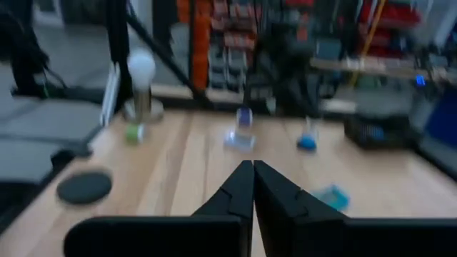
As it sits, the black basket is five centimetres tall.
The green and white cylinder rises three centimetres from the table.
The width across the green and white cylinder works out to four centimetres.
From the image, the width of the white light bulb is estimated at six centimetres.
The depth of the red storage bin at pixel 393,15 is four hundred sixteen centimetres.
